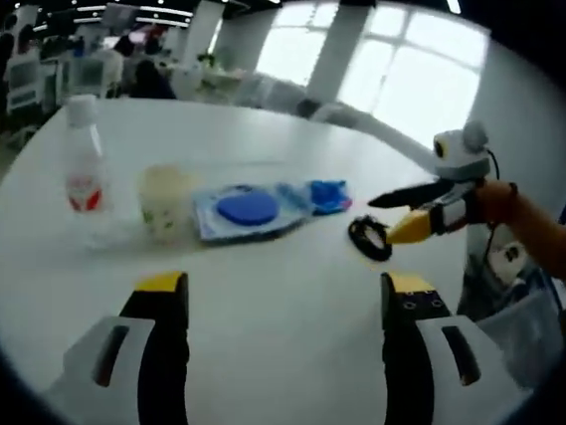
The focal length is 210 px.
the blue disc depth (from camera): 346 millimeters.
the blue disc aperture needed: 104 millimeters.
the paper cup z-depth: 224 millimeters.
